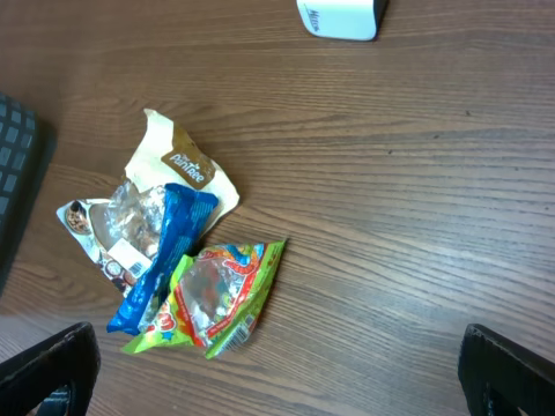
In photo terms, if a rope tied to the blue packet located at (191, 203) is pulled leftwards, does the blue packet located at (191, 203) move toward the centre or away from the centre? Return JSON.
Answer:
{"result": "away from the centre"}
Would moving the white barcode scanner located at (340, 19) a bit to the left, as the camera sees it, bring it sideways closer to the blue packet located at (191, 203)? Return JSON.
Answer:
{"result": "yes"}
